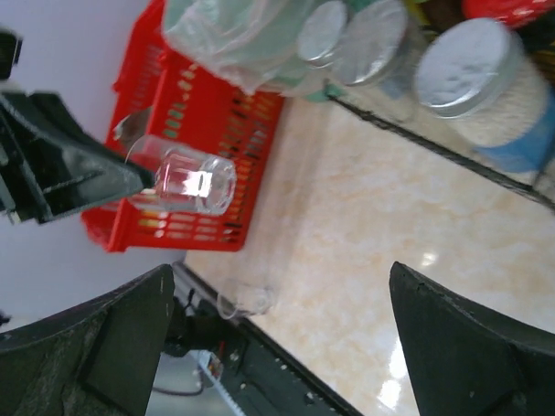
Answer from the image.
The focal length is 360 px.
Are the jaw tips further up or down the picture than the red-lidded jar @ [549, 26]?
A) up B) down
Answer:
B
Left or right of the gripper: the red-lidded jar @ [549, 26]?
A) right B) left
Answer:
A
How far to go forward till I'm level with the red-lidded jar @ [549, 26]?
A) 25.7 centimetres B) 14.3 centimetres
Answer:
B
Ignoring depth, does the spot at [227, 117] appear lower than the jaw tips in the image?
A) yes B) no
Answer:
B
